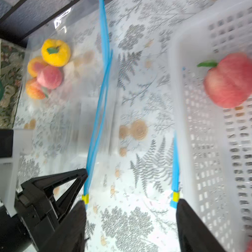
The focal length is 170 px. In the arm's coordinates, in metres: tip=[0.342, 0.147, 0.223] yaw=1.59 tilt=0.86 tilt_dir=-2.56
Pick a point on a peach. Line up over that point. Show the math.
Peach: pixel (231, 80)
Spot straight below the gripper: (183, 183)
Offset right in the image ≈ 0.057 m
Offset up in the image ≈ 0.116 m
Image right, in the arm's axes = (cos(yaw), sin(yaw)) = (cos(1.59), sin(1.59)) = (-0.019, 1.000)
Image up, in the arm's axes = (-sin(yaw), cos(yaw)) = (-1.000, -0.019)
Move = offset right · image right + offset up · image up = 0.057 · (-0.019, 1.000) + 0.116 · (-1.000, -0.019) = (-0.117, 0.055) m
Goal = tip + move = (0.342, 0.147) + (-0.117, 0.055) = (0.225, 0.202) m
Length of the move = √((-0.117)² + 0.055²) = 0.129 m
Lined up already (within 0.02 m)? 0.129 ≥ 0.02, so no
